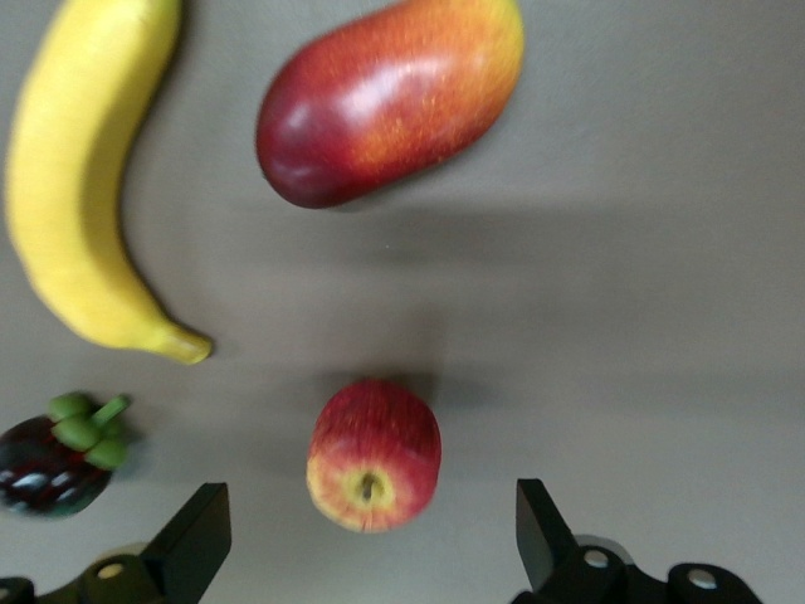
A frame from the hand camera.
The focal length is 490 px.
Prompt: Camera-to-dark mangosteen range? In mm, please. Leave out the unit.
Response: 262

Prompt: Before the grasp: does the apple fit within a 98 mm grip aperture? (Y/N)
Response: Y.

Prompt: I'd like the distance from the camera to the apple. In mm, please. Leave out the unit.
Response: 232

Prompt: How far is the dark mangosteen at [57, 453] away from the apple at [374, 456]? In mm, please. Leave out the unit.
Response: 177

